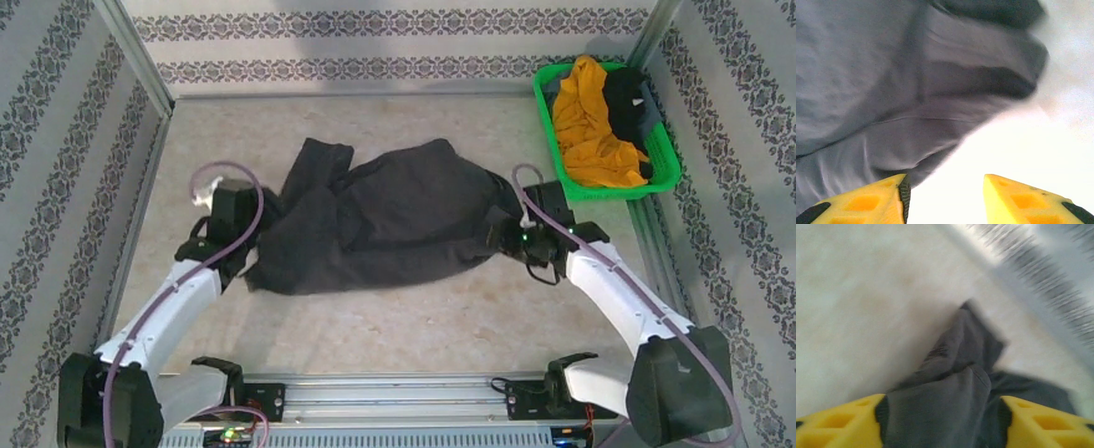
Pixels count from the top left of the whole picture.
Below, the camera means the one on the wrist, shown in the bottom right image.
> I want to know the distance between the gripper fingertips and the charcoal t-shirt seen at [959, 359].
about 19.6cm
